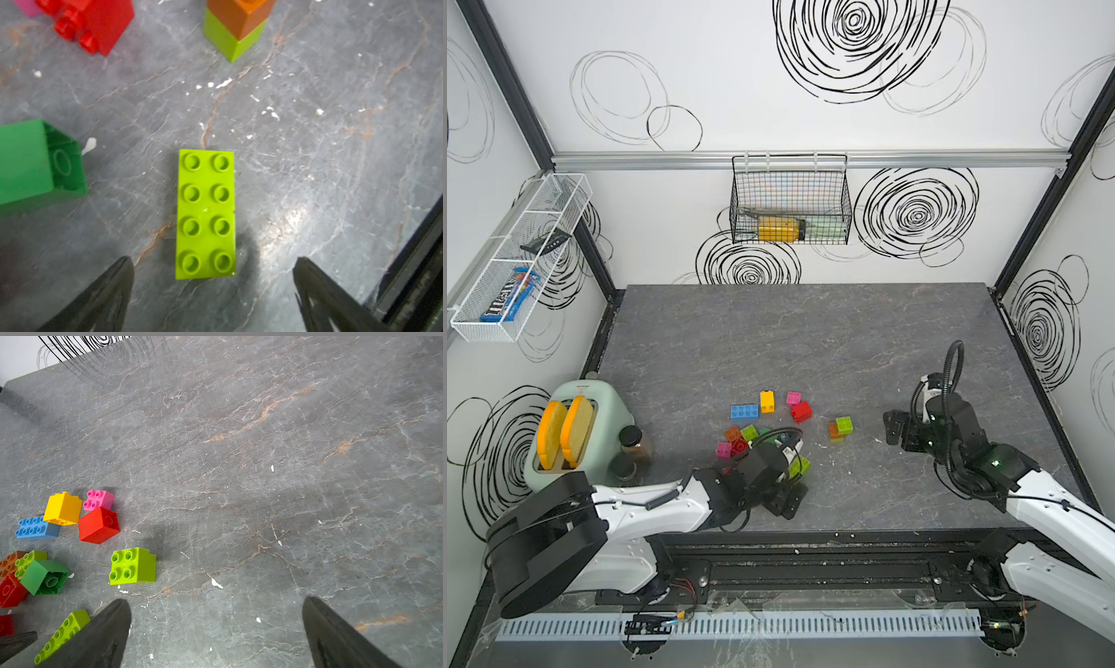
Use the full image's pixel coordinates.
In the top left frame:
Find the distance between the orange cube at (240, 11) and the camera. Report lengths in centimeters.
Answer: 10.6
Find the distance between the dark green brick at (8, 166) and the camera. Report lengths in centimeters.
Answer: 7.8
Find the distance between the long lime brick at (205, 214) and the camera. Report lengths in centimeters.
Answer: 10.1
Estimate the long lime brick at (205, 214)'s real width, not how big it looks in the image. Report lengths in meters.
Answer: 0.031
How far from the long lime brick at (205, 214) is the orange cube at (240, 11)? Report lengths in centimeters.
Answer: 10.9
